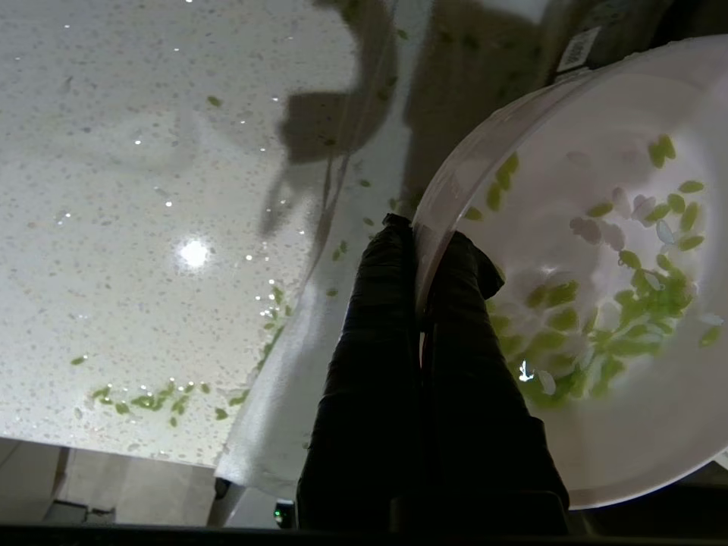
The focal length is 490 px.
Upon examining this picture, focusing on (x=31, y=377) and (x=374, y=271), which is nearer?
(x=374, y=271)

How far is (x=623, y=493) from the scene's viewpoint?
0.149 metres

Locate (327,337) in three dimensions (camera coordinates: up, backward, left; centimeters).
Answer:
(-4.7, -36.2, 2.6)

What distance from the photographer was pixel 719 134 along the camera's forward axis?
13.7 cm

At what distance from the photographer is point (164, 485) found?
4.144 feet

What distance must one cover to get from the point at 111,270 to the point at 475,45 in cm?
28.9

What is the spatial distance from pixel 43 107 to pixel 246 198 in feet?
0.422

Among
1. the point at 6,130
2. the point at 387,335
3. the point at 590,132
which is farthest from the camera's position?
the point at 6,130

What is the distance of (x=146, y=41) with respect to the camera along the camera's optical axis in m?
0.304

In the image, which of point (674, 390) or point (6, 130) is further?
point (6, 130)

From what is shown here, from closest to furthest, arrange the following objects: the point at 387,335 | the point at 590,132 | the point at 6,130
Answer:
1. the point at 387,335
2. the point at 590,132
3. the point at 6,130

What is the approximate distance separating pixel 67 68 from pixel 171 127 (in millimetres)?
65

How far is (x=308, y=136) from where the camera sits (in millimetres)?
338

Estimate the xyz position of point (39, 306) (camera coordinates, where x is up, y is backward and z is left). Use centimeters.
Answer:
(-2.2, -32.1, 21.0)

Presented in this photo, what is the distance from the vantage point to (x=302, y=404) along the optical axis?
375 millimetres

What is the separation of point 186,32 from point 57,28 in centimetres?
7.2

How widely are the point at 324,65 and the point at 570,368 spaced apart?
256mm

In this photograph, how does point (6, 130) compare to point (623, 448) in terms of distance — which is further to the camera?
point (6, 130)

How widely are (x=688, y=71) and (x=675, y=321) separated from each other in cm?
7.9

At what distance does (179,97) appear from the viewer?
315mm

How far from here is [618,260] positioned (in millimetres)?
159

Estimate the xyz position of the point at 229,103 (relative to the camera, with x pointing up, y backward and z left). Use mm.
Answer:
(110, -323, 86)

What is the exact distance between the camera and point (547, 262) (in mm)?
159
